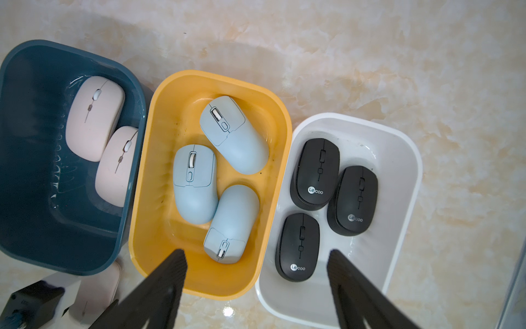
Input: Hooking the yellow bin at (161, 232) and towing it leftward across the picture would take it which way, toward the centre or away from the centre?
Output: away from the centre
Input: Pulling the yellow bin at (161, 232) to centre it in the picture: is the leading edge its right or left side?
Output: right
